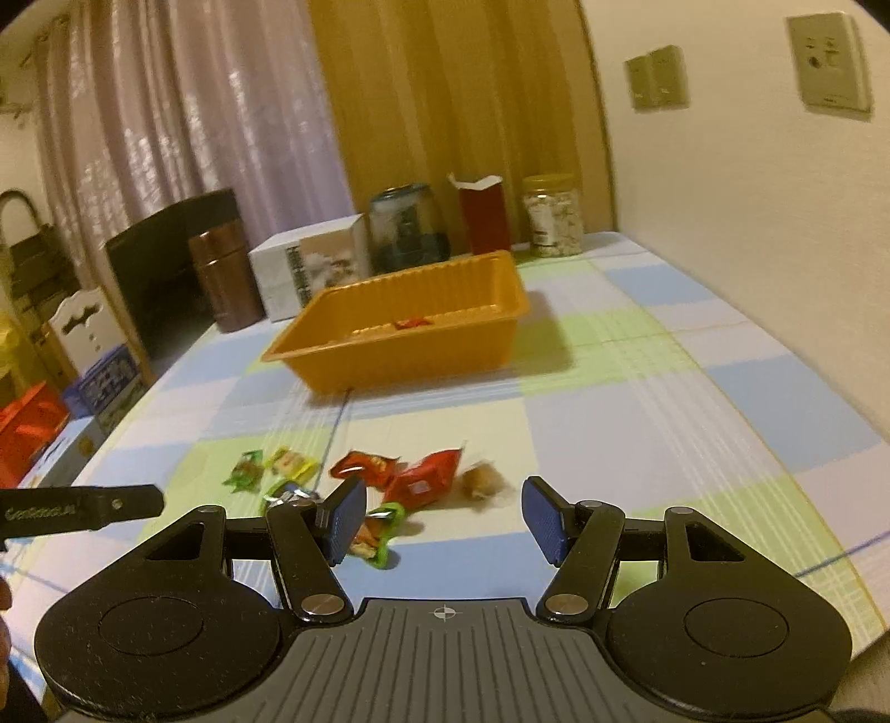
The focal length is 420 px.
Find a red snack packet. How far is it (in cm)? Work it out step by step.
Position in the image: (424, 483)
Opposite edges: (391, 502), (459, 462)
Size in pixels = √((459 - 391)² + (502 - 462)²) = 79 px
Physical size ≈ 5.2 cm
Distance from the camera = focal length × physical size / size in pixels = 420 × 5.2 / 79 = 27.6 cm
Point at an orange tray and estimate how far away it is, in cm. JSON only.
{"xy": [344, 342], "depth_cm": 38.3}
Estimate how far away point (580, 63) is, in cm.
58.7
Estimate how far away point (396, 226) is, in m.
0.648
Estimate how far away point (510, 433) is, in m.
0.326
